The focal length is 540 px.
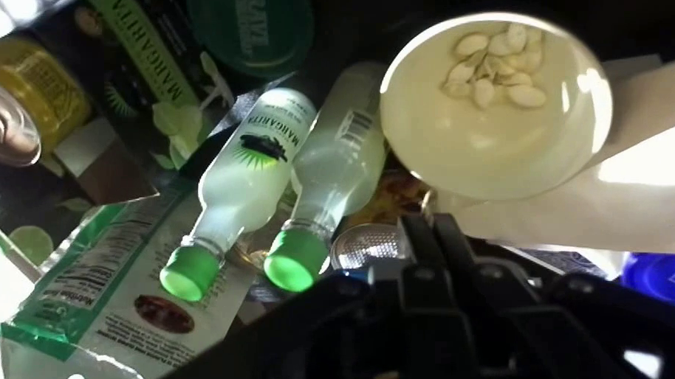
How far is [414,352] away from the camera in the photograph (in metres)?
0.093

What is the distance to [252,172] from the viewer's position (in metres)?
0.318

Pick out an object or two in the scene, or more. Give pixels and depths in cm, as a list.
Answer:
- white bowl (484, 150): 32.1 cm
- green-and-white pouch (128, 289): 38.3 cm

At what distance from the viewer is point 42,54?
274 mm

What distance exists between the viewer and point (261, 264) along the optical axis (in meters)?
0.435

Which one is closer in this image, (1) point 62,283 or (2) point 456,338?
(2) point 456,338

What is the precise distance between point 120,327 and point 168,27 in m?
0.200

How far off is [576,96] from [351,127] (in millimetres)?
120

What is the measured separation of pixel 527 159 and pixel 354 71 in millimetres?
118

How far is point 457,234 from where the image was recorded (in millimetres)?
151

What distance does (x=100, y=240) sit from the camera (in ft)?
1.352

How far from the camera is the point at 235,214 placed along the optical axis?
0.307 metres

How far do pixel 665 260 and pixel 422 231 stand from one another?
310 mm

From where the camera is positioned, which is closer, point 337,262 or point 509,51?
point 509,51

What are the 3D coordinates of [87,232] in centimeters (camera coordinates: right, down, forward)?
(-19.7, 3.4, 42.6)

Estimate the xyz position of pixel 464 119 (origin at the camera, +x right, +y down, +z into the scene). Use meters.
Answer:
(0.076, -0.042, 0.324)

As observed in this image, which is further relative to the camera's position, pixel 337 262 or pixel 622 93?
pixel 337 262

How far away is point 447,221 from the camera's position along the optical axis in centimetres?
16.0
